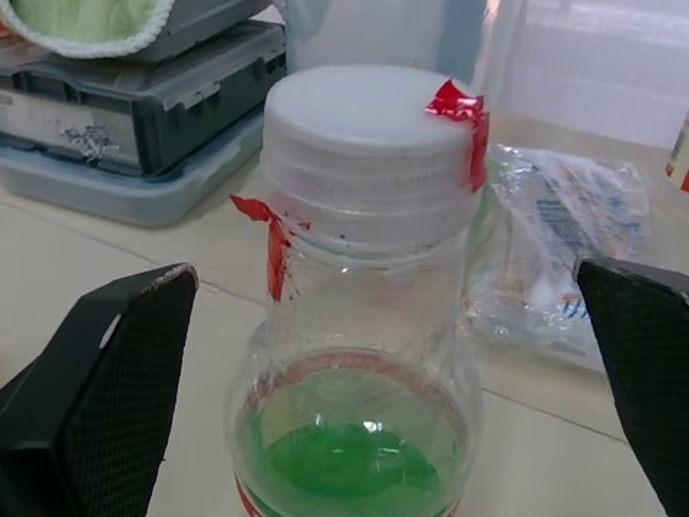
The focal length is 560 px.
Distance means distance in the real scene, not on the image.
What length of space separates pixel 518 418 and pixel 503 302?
0.193 feet

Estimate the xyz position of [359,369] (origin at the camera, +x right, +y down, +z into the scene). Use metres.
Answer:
(0.003, 0.023, 0.119)

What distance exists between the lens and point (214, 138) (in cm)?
45.1

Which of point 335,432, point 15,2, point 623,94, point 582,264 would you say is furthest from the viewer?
point 623,94

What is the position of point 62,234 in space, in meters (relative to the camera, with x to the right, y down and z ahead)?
(-0.202, -0.017, 0.398)

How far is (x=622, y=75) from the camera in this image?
24.17 inches

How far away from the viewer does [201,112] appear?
16.56 inches

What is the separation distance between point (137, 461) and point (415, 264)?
0.05 metres

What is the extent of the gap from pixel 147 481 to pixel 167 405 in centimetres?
1.1

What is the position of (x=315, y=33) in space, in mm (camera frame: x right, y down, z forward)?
(-20, -156, 386)

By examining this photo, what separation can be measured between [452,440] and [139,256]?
30.4cm

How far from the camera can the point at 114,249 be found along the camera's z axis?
38.7 centimetres

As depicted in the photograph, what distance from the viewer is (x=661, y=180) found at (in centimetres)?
44.9

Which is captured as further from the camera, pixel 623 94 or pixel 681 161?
pixel 623 94

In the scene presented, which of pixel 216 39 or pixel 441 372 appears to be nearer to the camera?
pixel 441 372

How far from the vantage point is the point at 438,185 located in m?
0.08

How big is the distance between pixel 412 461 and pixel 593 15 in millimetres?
601

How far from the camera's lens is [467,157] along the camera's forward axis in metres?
0.08

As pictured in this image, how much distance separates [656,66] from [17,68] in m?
0.61

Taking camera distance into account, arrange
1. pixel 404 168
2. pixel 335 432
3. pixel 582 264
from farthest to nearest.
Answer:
1. pixel 335 432
2. pixel 582 264
3. pixel 404 168

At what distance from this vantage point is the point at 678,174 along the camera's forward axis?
427 millimetres

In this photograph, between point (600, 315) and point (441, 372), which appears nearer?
point (600, 315)

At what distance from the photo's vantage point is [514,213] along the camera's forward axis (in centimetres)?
35.9
